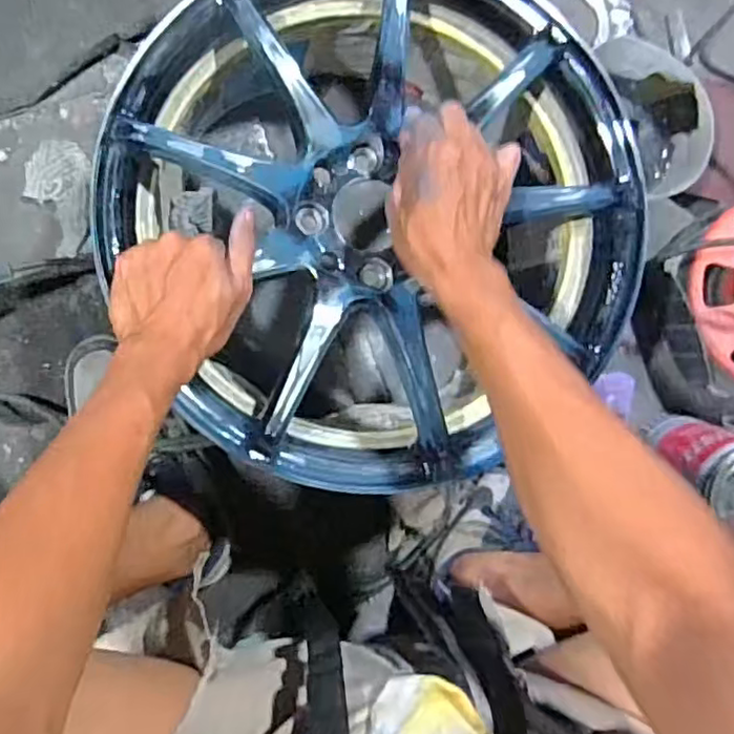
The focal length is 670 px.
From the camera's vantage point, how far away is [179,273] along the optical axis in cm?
45.4

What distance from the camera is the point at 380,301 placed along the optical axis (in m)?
0.530

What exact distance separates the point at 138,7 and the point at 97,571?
1.905 feet

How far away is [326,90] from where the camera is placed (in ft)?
2.318

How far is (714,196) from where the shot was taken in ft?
2.469

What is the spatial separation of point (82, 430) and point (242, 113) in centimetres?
44.2

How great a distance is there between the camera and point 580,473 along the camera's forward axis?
379 mm

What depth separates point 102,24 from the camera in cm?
64.1

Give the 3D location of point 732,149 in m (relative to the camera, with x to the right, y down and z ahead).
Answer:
(0.384, -0.236, 0.732)

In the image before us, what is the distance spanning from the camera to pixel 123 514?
345 mm

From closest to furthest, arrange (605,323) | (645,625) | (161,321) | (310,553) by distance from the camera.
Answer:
(645,625) < (161,321) < (605,323) < (310,553)

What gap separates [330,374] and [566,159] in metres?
0.316

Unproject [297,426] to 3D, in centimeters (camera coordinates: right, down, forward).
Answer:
(-6.0, 4.7, 55.4)

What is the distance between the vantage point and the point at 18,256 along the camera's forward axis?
0.663m

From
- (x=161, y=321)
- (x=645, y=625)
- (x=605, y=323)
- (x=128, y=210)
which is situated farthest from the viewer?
(x=605, y=323)

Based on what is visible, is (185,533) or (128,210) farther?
(185,533)

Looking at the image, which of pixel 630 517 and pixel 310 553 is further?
pixel 310 553

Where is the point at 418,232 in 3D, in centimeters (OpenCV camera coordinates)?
(3.3, -9.5, 46.1)

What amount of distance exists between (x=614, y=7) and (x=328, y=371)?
515 millimetres

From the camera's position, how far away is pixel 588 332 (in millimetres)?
564

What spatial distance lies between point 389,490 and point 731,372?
407 mm

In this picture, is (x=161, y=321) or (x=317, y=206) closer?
(x=161, y=321)

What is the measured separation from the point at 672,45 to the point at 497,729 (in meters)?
0.708
